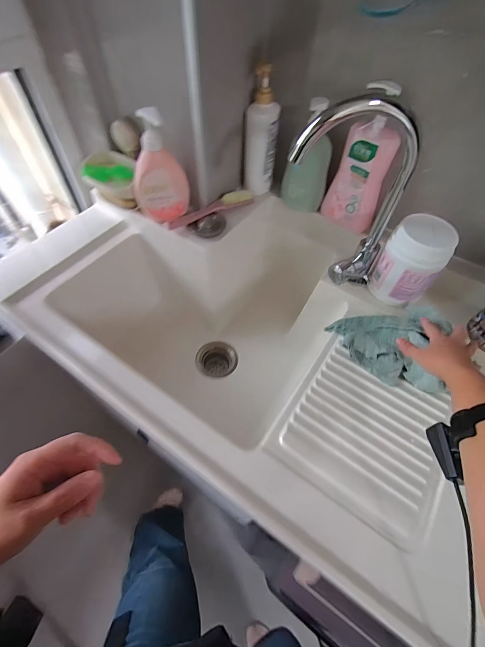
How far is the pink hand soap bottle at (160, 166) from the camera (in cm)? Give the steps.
Endpoints: (156, 108), (156, 222)
Real span ~ 22.4 cm
Span in pixels = 222 - 108 = 114 px
Focal length ~ 310 px
Depth = focal length * real span / span in pixels = 310 * 22.4 / 114 = 60.9 cm
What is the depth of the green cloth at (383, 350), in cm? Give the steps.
Endpoints: (325, 328), (452, 327)
Real span ~ 23.3 cm
Span in pixels = sqrt((452 - 325)**2 + (328 - 327)**2) = 127 px
Depth = focal length * real span / span in pixels = 310 * 23.3 / 127 = 56.9 cm
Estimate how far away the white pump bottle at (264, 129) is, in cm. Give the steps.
Endpoints: (269, 63), (254, 196)
Real span ~ 28.9 cm
Span in pixels = sqrt((269 - 254)**2 + (196 - 63)**2) = 134 px
Depth = focal length * real span / span in pixels = 310 * 28.9 / 134 = 66.9 cm
